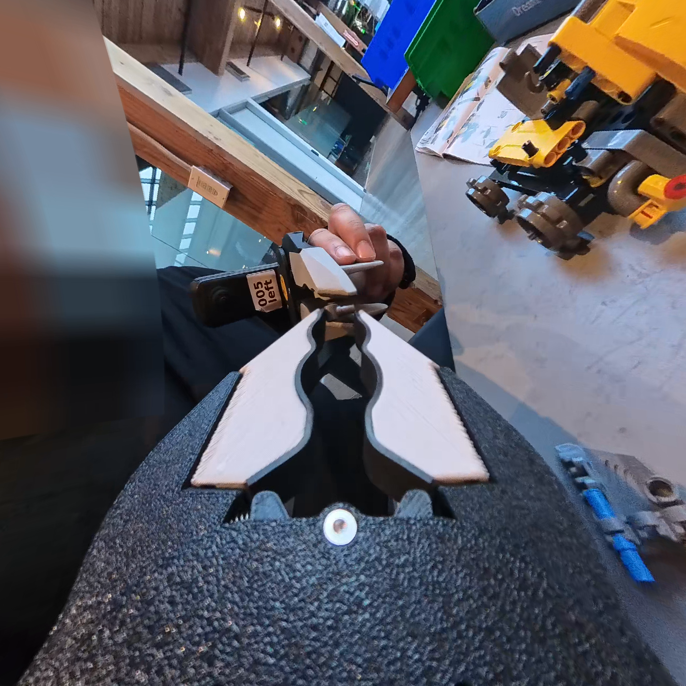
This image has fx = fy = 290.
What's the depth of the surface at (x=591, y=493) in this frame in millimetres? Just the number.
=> 95
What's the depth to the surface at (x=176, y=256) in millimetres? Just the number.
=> 3771
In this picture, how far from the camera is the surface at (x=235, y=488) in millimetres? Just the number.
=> 62
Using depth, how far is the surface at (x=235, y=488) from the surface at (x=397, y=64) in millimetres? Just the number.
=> 1020
